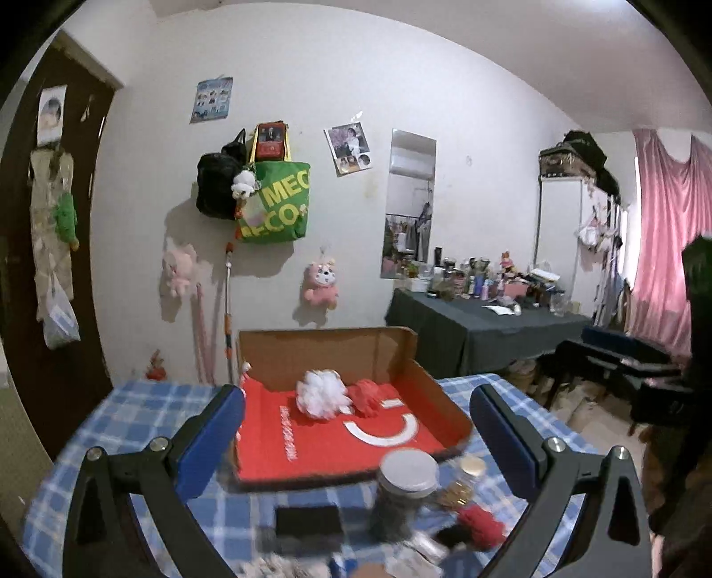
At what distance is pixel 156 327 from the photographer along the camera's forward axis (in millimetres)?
1228

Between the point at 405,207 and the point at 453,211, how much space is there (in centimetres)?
33.5

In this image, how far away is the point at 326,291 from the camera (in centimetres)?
136.3

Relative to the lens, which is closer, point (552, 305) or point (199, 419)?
point (199, 419)

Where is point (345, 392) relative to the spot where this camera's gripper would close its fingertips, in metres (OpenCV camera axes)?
(-0.019, 0.120, 0.355)

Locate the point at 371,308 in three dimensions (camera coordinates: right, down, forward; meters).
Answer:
(0.087, -0.002, 1.558)

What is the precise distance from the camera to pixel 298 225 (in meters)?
1.152

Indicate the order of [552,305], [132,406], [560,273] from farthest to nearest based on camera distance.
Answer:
1. [560,273]
2. [552,305]
3. [132,406]

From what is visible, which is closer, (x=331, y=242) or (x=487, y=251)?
(x=331, y=242)

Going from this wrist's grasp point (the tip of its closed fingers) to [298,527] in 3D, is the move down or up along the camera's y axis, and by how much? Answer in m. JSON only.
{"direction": "down", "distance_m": 0.180}

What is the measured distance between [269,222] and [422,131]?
1.046 m

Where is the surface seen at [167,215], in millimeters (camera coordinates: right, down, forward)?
(-966, -478, 1096)

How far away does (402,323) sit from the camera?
1.443 m

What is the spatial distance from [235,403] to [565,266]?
2124 mm

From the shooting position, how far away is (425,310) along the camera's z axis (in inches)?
48.31

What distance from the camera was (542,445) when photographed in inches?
2.43

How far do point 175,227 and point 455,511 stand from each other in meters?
1.521

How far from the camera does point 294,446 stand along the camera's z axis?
1.275 feet

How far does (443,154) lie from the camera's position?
55.51 inches

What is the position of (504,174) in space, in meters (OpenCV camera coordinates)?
(1.049, -0.956, 1.561)

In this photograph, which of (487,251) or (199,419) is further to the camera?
(487,251)

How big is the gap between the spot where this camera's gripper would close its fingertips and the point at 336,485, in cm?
27.8

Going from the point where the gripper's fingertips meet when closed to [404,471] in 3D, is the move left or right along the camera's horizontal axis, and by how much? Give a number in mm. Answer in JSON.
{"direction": "right", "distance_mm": 46}

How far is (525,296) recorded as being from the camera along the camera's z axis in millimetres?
1484

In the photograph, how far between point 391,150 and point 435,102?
20.14 inches

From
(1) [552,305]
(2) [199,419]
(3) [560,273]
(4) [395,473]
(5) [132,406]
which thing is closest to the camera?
(2) [199,419]

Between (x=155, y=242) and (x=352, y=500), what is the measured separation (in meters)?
1.454
